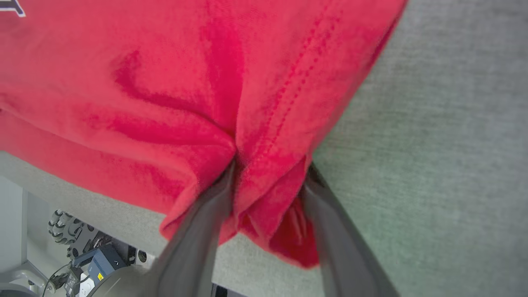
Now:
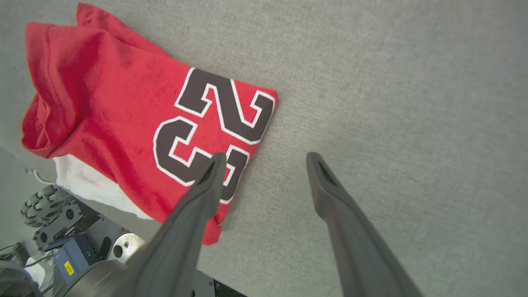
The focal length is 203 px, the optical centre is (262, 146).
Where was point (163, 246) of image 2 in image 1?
on the gripper
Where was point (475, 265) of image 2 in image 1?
out of view
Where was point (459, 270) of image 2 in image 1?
out of view
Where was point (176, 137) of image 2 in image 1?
moved
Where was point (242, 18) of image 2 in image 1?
out of view
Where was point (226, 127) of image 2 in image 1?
moved
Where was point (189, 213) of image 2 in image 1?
on the gripper
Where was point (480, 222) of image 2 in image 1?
out of view
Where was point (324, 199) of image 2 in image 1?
on the gripper
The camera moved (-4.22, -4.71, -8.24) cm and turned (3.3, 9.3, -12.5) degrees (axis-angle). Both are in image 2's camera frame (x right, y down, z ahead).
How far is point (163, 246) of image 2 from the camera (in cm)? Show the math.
In image 1: it moves with the camera, so can't triangulate
Depth by eye ~ 6.2 cm
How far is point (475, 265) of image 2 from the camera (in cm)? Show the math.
In image 1: out of view, so can't triangulate
Depth by eye ~ 15.5 cm
